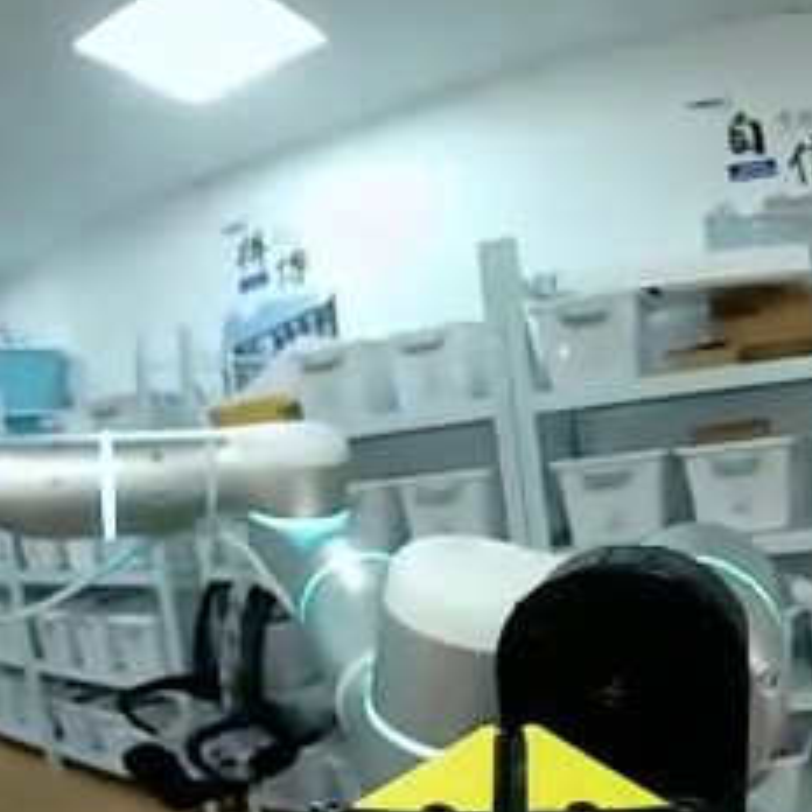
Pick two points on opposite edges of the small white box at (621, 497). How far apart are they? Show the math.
Real size ≈ 25.0 cm
Edges: (565, 504), (663, 493)
Size in pixels = √((663 - 565)² + (504 - 493)²) = 99 px
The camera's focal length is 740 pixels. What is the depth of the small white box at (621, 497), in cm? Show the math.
Depth = focal length × real size / size in pixels = 740 × 25.0 / 99 = 186.9 cm
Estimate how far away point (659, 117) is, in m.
2.267
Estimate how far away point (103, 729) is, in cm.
269.8
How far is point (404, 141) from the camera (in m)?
2.607
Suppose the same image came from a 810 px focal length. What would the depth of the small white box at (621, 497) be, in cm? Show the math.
Depth = focal length × real size / size in pixels = 810 × 25.0 / 99 = 204.5 cm
